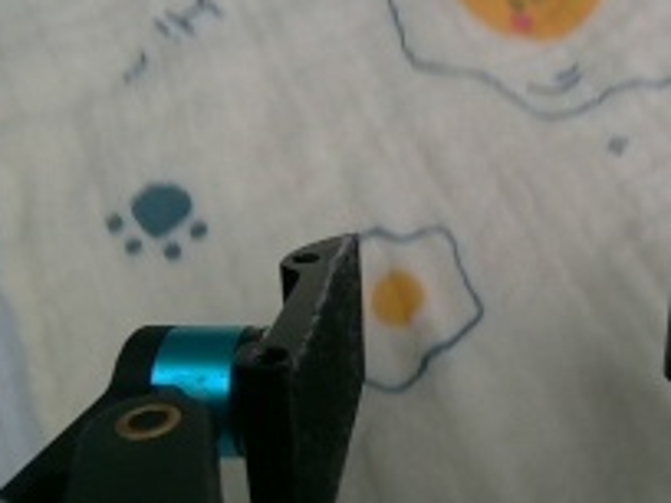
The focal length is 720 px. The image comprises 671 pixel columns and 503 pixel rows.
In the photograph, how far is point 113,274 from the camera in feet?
0.46

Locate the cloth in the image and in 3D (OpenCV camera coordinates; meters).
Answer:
(570, 80), at (0.048, -0.035, 0.140)

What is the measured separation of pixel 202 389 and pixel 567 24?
113 mm

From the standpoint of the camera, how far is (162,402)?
0.07 metres

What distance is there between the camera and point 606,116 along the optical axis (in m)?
0.14

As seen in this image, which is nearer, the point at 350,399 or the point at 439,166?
the point at 350,399

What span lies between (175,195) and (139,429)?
81 millimetres

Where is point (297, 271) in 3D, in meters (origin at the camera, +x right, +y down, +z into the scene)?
(-0.004, 0.002, 0.089)

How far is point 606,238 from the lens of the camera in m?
0.12

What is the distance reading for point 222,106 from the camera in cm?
15.3

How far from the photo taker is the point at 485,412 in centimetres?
11.3

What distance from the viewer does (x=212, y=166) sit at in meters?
0.15

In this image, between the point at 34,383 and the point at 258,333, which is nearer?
the point at 258,333

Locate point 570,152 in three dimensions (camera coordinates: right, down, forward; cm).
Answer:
(4.5, -1.9, 13.2)

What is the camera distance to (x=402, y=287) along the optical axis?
126 mm

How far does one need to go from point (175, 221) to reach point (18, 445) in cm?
4.6

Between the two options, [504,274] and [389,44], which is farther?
[389,44]
